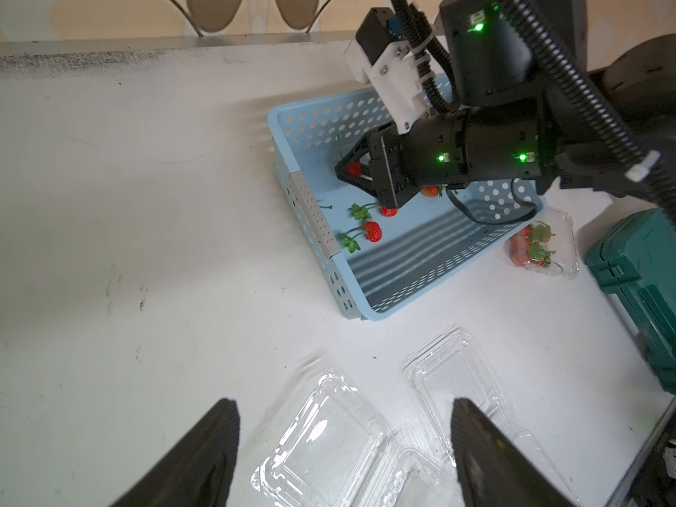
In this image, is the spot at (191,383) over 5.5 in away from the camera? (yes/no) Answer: yes
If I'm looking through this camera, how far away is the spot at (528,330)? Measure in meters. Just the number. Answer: 0.386
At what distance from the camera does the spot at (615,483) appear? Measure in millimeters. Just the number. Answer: 355
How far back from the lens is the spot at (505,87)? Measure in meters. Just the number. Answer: 0.180
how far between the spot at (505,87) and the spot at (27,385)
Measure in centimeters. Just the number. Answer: 40.5
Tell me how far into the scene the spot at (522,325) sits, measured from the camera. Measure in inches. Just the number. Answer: 15.2
